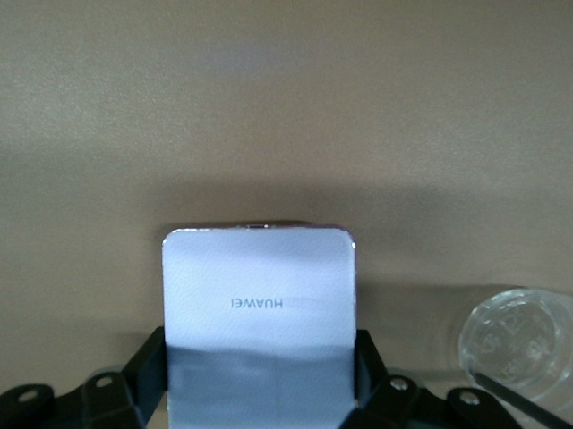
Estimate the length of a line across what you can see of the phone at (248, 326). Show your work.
Real size ≈ 7.5 cm
Edge pixels: (165, 326), (355, 326)
Apparent size = 355 − 165 = 190 px
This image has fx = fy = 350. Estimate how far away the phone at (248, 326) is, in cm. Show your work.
Depth = focal length × real size ÷ apparent size = 350 × 7.5 ÷ 190 = 13.8 cm
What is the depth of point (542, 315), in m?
0.174
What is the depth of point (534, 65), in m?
0.155
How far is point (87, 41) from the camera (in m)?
0.133
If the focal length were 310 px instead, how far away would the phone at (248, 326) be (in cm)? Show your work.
Depth = focal length × real size ÷ apparent size = 310 × 7.5 ÷ 190 = 12.2 cm
